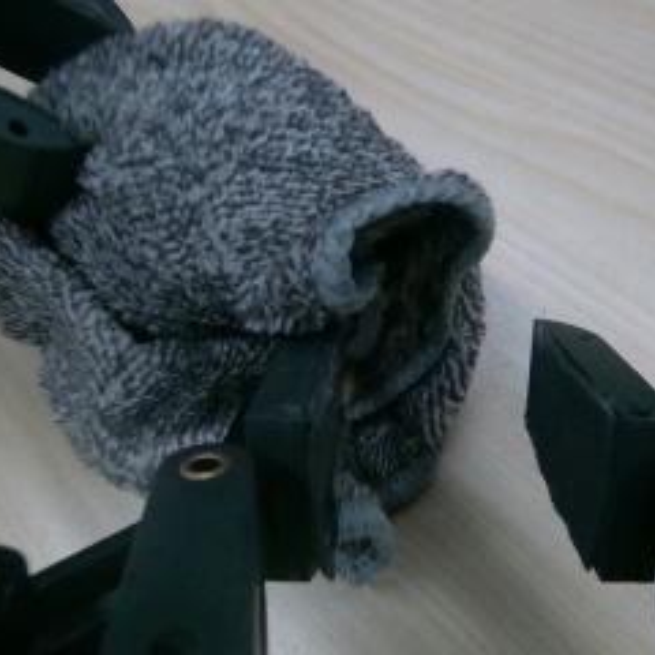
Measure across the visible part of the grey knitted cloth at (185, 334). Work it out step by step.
Physical span: about 7.8 cm
Opposite edges: (93, 464), (351, 101)
Apparent span = sqrt((351 - 93)^2 + (464 - 101)^2) = 445 px
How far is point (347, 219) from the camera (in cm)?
8.3
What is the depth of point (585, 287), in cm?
15.7
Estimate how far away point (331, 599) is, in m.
0.13
